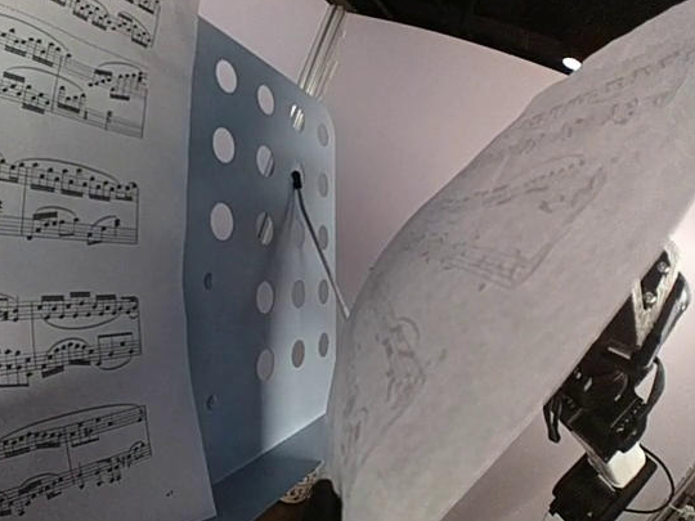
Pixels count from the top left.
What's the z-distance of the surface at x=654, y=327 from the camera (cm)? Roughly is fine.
Roughly 19 cm from the viewpoint.
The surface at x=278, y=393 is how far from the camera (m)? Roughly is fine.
Looks like 0.27 m.
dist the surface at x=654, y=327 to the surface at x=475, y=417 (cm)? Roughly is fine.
It comes to 18 cm.
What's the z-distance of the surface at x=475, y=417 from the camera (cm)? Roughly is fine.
Looks like 7 cm.
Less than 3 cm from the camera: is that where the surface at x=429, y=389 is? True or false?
False
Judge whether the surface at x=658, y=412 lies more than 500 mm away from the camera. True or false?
True
